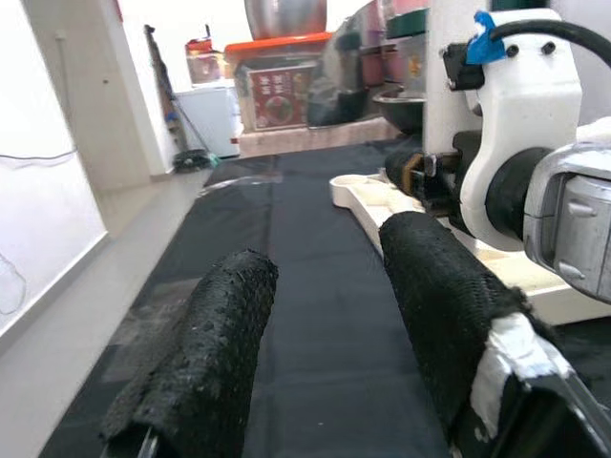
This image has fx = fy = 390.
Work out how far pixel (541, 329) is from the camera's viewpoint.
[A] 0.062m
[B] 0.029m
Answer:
A
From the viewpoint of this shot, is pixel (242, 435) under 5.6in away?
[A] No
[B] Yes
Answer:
B
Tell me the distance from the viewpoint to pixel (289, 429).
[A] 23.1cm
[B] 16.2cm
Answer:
A
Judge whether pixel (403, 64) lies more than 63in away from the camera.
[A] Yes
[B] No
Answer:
B
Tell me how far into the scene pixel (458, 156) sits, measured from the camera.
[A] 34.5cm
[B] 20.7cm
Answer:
B
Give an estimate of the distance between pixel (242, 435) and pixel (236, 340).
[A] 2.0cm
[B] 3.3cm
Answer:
A
